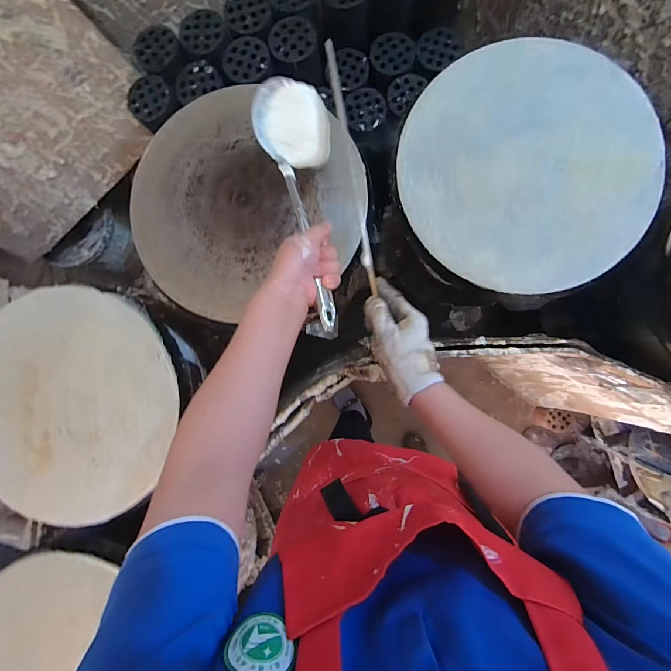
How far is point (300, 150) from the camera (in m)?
0.413
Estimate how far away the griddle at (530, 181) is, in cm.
53.6
